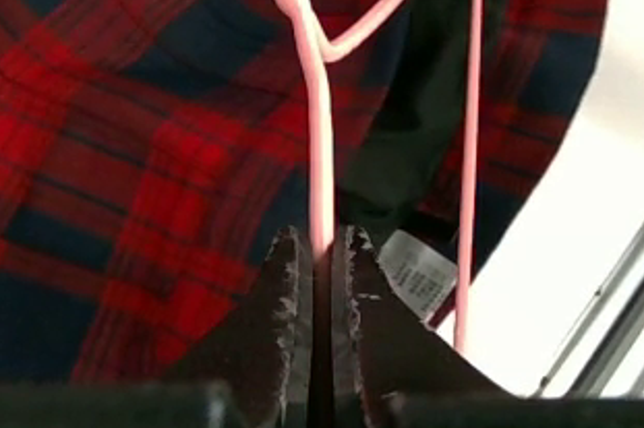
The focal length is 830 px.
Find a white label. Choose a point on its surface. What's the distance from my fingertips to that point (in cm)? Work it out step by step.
Where the fingertips would meet: pixel (305, 234), depth ≈ 14.9 cm
White label: pixel (421, 273), depth ≈ 38.8 cm
Forward = object depth - fingertip depth = 38.8 - 14.9 = 23.9 cm
Right of the fingertips ≈ 5.2 cm
Down from the fingertips ≈ 4.7 cm
Total distance = √(forward² + right² + down²) = √(23.9² + 5.2² + 4.7²) = 24.9 cm
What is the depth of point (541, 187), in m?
0.439
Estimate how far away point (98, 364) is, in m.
0.296
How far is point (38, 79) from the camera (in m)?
0.317
